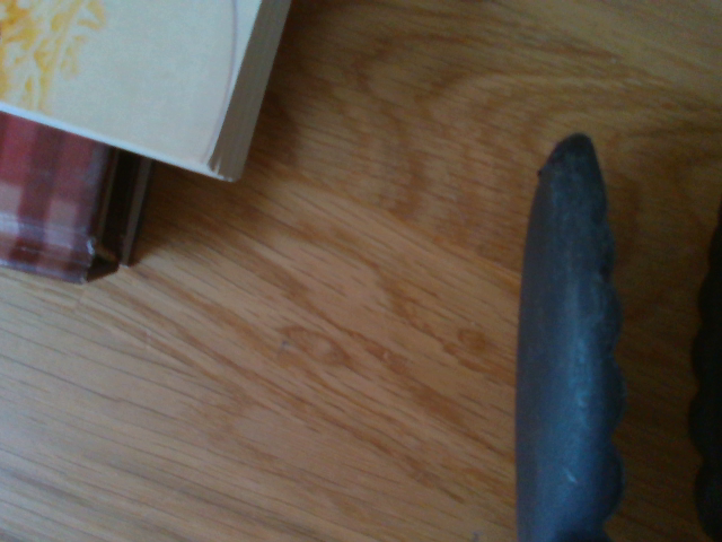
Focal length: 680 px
How far does the camera sit from the spot at (477,325), in inches? Leave out the unit. 5.8
Estimate depth: the spot at (416,78). Use inches. Leave out the unit. 5.8
What's the 3D distance the spot at (481,358) to the spot at (323,216), in inches? Leave out the unit. 1.8
Please give distance of the spot at (416,78) from the spot at (203,443). Use inches. Leave out the unit. 3.6
